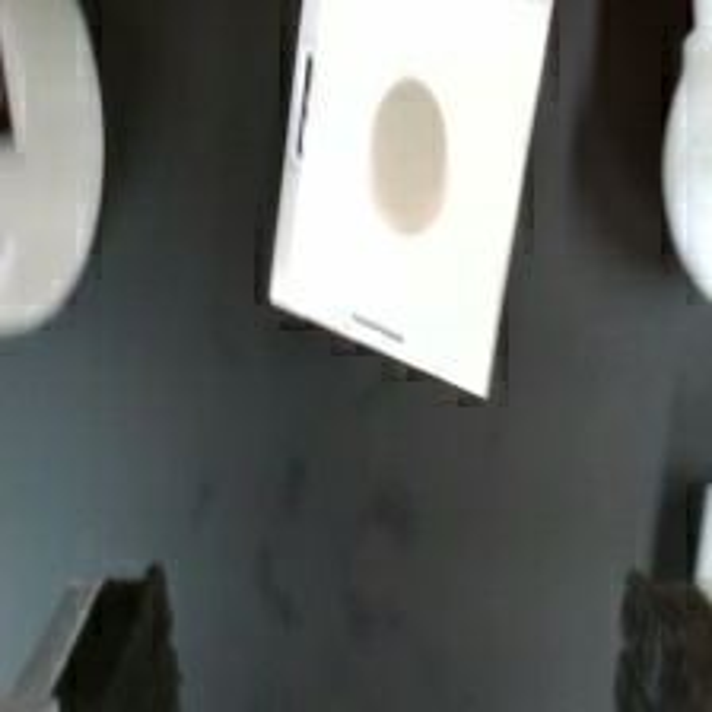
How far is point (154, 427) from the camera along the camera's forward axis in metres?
0.212

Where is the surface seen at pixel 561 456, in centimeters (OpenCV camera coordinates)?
(8.1, 2.4, 20.4)

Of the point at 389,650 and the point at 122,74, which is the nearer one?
the point at 122,74

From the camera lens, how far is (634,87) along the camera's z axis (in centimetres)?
18.7

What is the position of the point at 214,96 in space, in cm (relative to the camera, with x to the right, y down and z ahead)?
(-5.7, -5.5, 19.6)

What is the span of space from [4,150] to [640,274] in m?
0.223

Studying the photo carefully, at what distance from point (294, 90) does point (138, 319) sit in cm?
8.3

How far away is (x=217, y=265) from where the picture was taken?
203 mm

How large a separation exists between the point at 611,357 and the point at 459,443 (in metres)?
0.062

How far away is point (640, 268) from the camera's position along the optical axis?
19.4 centimetres

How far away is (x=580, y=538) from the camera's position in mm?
207

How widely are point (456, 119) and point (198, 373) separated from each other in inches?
4.96

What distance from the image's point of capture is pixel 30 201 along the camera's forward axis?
0.170m

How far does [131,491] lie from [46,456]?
38 millimetres

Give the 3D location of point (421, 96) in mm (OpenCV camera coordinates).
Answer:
(16, -37, 132)

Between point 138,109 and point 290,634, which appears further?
point 290,634

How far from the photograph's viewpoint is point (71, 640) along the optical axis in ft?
0.230

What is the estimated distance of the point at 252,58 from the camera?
193 mm

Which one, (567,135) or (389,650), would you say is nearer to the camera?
(567,135)

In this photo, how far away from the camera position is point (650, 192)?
0.626 feet

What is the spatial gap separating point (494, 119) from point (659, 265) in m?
0.102
